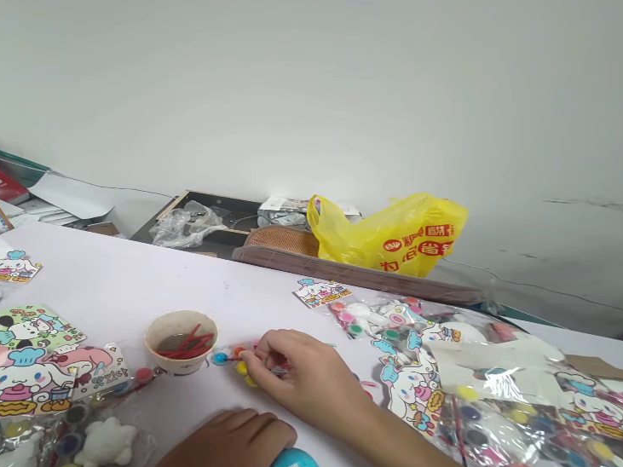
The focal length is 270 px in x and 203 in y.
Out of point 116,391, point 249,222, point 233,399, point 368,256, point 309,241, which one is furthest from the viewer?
point 249,222

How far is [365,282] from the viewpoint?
1.695 feet

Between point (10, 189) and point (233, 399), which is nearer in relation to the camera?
point (233, 399)

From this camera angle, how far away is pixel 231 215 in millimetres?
924

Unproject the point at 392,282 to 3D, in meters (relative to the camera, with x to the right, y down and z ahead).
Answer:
(0.130, 0.112, 0.508)

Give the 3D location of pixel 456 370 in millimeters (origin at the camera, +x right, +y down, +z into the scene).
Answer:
(173, 225, 378)

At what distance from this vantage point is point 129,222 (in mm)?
1052

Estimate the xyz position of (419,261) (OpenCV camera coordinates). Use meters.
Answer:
(0.241, 0.091, 0.735)

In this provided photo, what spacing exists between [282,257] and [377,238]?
0.252 metres

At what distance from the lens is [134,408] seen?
7.86 inches

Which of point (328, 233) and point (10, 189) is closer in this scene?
point (328, 233)

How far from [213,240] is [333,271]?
349mm

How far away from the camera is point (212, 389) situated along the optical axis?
10.22 inches

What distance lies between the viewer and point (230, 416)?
0.222 meters

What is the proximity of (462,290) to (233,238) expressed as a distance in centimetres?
48.7

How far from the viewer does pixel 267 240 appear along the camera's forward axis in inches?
27.94

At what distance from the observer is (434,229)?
2.204ft

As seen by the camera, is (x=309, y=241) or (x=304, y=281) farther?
(x=309, y=241)

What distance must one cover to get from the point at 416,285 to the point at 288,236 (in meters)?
0.328

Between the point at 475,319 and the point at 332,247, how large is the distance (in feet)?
0.924

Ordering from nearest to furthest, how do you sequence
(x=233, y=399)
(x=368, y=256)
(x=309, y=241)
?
(x=233, y=399) → (x=368, y=256) → (x=309, y=241)

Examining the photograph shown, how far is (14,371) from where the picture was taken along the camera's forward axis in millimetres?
164

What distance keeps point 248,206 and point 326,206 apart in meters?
0.404
